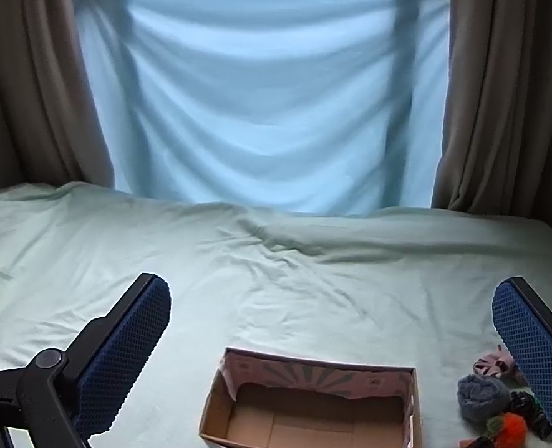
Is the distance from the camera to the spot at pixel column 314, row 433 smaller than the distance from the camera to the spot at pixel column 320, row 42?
Yes.
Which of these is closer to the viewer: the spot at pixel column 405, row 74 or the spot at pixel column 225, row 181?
The spot at pixel column 405, row 74.
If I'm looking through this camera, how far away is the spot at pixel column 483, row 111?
About 31.6 inches.
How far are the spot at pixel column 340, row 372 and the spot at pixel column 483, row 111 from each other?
About 26.9 inches.
